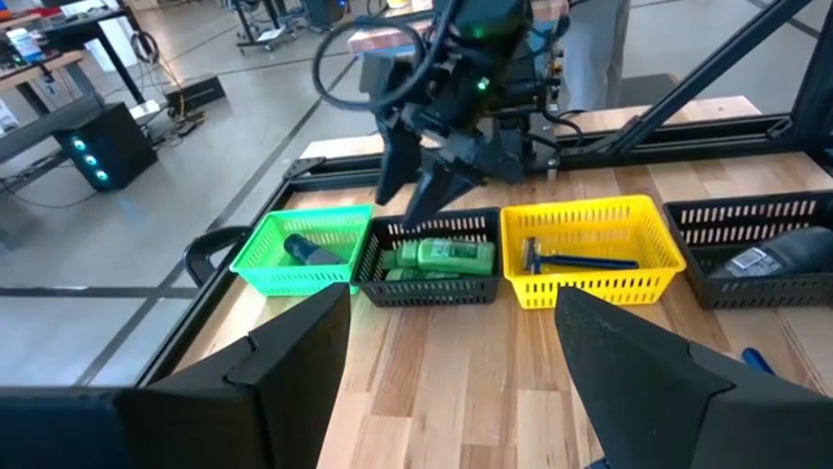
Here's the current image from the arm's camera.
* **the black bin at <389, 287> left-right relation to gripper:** left
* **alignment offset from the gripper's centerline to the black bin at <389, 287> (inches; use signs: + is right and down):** -2, 5
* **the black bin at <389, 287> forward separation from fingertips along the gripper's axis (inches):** 11
